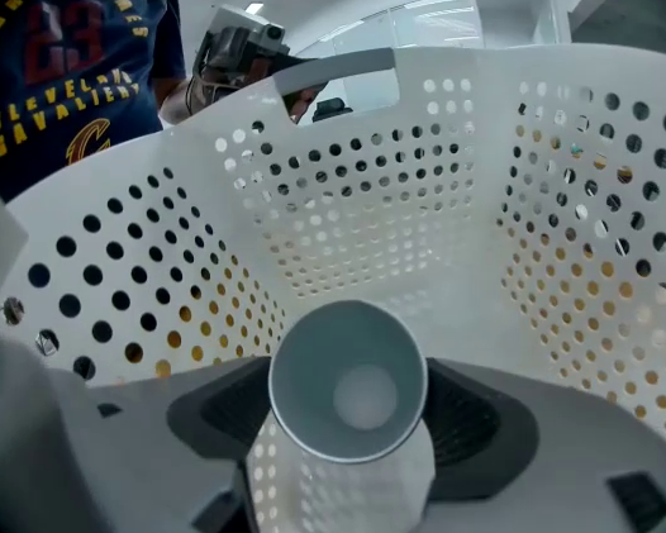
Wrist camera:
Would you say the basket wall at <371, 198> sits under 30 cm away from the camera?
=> yep
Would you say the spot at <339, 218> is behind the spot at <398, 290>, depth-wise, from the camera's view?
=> nope
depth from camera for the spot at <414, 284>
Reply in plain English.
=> The camera is separated from the spot at <414, 284> by 22 cm.
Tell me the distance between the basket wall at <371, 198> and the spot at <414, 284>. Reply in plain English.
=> As the crow flies, the basket wall at <371, 198> to the spot at <414, 284> is 13 cm.
